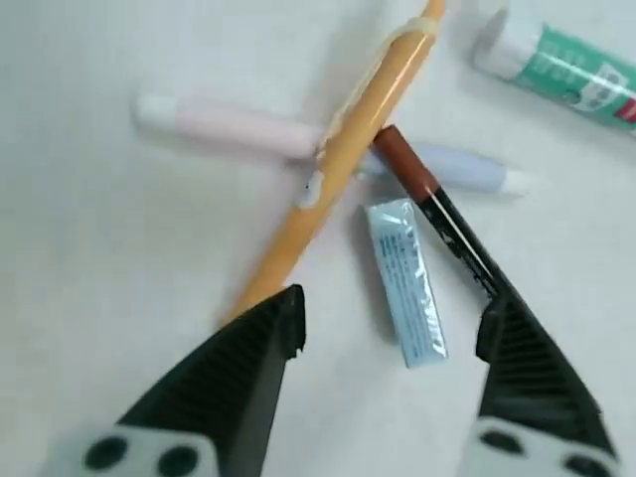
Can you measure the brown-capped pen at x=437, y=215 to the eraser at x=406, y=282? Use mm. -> 30 mm
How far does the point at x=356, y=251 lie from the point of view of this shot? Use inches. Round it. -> 7 in
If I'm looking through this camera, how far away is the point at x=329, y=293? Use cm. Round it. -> 18 cm
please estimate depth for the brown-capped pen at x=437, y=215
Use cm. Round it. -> 18 cm
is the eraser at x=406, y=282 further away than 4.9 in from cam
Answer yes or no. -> yes
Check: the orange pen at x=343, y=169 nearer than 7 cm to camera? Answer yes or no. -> no
